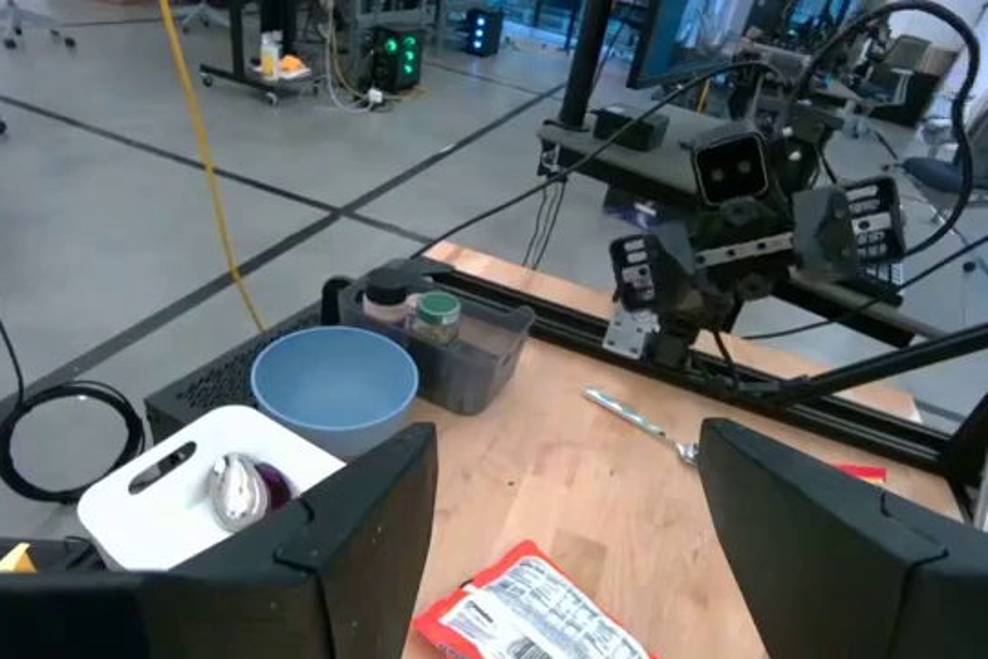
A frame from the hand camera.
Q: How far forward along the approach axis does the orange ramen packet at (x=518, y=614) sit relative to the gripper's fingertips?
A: about 9.4 inches
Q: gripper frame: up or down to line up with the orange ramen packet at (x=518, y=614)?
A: down
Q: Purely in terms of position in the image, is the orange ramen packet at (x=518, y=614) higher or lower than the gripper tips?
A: lower
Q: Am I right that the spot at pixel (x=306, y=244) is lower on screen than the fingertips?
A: no
